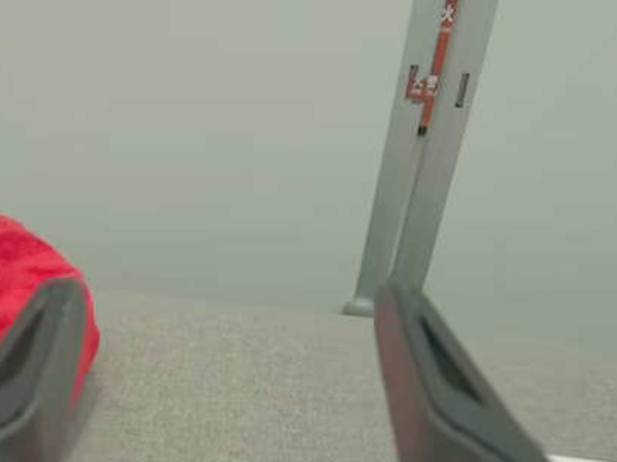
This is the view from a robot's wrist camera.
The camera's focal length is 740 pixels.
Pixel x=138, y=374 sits 387 millimetres from the camera.
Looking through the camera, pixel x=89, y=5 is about 693 millimetres away.
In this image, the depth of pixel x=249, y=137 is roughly 761 millimetres.
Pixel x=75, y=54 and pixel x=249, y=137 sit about 192 millimetres from each other.
